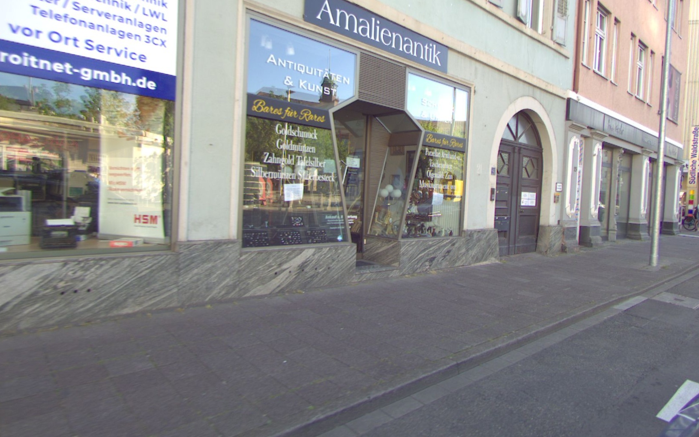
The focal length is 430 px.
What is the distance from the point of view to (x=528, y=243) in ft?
33.6

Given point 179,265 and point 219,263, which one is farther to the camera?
point 219,263

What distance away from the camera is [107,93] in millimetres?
4659

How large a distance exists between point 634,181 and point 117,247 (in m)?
16.9

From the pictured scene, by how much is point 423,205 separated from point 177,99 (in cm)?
562

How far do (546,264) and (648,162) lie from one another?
9707 millimetres

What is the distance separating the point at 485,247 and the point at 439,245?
4.86 ft

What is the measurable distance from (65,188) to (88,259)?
6.02ft

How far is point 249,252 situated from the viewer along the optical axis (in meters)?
5.05

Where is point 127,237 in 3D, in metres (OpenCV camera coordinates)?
(-2.41, 0.19, 4.62)

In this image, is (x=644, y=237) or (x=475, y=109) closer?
(x=475, y=109)

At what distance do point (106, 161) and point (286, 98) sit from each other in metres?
2.15

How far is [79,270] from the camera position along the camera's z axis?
12.8 feet

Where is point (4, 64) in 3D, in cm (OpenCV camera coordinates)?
(-286, -123, 348)

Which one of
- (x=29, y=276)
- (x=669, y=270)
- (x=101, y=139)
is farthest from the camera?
(x=669, y=270)

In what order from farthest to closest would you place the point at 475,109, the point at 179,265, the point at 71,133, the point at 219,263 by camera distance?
the point at 475,109 > the point at 71,133 > the point at 219,263 > the point at 179,265

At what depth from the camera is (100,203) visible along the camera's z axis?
4754 millimetres

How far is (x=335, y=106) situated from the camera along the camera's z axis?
5.77 meters

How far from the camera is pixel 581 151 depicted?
38.7 feet

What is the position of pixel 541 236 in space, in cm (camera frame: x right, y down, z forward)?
(479, 43, 1062)

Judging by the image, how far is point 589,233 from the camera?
12.1m

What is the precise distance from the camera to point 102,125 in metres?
4.69

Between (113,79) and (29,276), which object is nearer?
(29,276)
